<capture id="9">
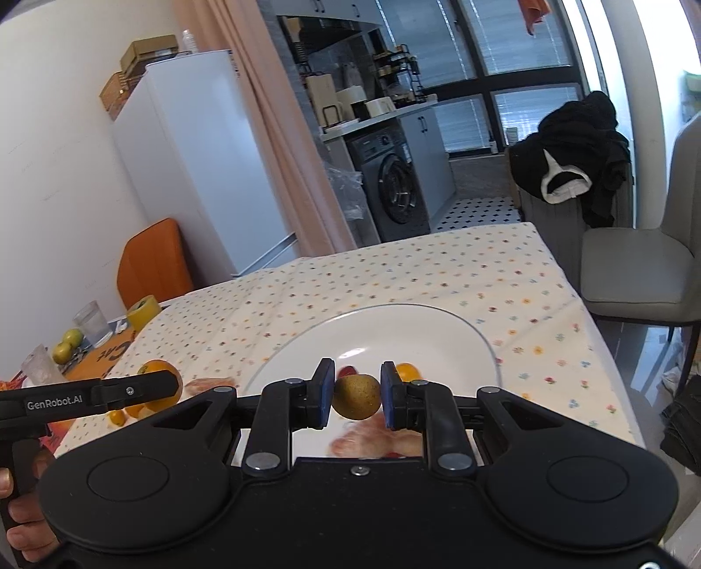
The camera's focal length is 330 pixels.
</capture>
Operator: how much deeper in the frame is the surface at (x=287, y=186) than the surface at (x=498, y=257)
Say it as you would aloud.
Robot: Eighty-seven centimetres
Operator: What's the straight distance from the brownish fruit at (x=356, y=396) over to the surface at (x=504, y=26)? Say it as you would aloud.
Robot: Two hundred seventy-nine centimetres
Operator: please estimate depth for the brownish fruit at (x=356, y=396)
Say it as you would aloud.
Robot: Twelve centimetres
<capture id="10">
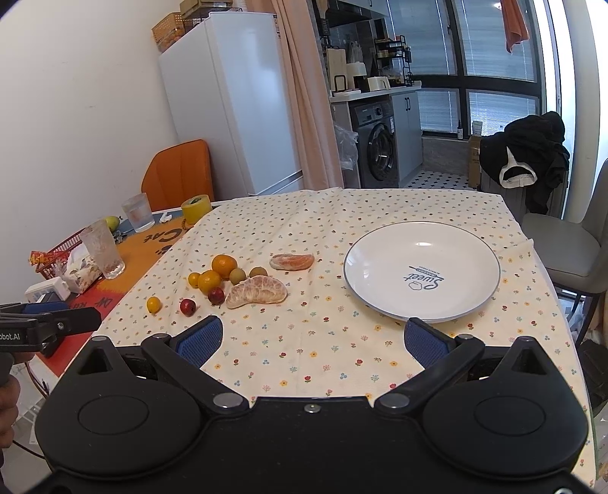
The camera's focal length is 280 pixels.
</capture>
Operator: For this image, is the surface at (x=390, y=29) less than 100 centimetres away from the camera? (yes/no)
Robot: No
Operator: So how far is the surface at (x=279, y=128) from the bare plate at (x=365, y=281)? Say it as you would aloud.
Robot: One hundred ten centimetres
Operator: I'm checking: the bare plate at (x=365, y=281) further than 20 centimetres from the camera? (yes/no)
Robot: Yes
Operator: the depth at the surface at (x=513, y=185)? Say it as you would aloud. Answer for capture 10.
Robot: Ninety-eight centimetres
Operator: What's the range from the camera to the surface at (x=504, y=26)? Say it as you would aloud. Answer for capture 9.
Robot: One hundred sixty-nine centimetres
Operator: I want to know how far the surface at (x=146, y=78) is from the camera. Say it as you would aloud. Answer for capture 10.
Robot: One hundred ten centimetres
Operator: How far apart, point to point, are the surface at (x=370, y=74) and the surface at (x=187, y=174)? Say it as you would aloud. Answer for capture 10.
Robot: Two hundred eighteen centimetres
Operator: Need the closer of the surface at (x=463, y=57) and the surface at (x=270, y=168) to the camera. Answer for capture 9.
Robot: The surface at (x=270, y=168)
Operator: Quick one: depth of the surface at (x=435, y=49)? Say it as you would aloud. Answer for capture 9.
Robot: Two hundred twelve centimetres
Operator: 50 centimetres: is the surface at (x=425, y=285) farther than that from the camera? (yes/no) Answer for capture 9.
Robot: No
